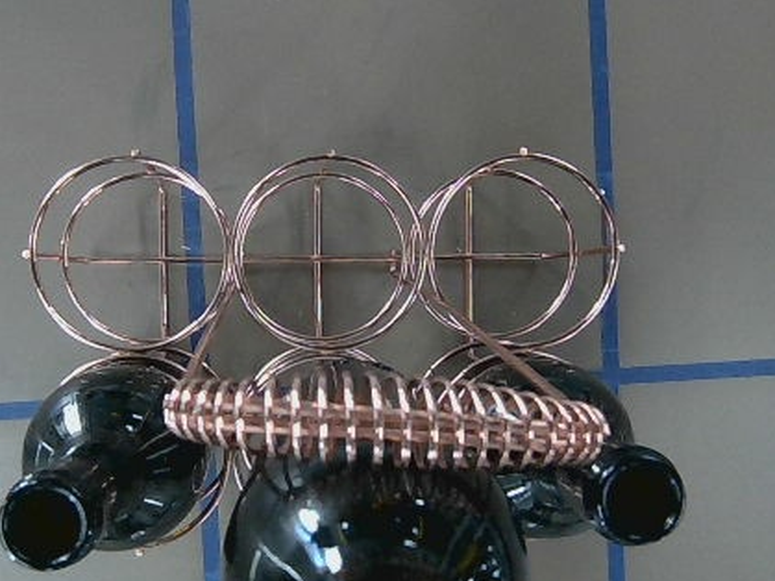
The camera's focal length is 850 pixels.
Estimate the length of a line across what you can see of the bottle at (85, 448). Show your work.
Physical size ≈ 6.7 cm
Edges: (61, 385), (124, 548)
Apparent size = sqrt((124 - 61)^2 + (548 - 385)^2) = 175 px
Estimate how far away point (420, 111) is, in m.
0.491
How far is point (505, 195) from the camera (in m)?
0.496
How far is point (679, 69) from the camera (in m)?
0.496
